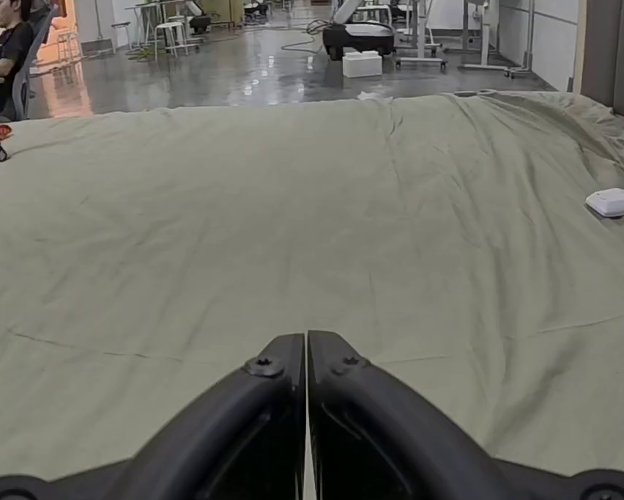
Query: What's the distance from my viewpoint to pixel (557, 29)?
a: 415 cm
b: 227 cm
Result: b: 227 cm
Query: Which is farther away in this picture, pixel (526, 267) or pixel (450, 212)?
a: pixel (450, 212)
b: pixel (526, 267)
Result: a: pixel (450, 212)
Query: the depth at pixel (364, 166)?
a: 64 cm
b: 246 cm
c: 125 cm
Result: a: 64 cm
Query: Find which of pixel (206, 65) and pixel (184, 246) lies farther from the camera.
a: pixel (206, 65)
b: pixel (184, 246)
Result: a: pixel (206, 65)
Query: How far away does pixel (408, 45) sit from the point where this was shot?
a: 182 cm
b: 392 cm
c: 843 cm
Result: b: 392 cm
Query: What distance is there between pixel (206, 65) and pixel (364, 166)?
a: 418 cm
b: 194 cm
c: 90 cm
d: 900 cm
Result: a: 418 cm
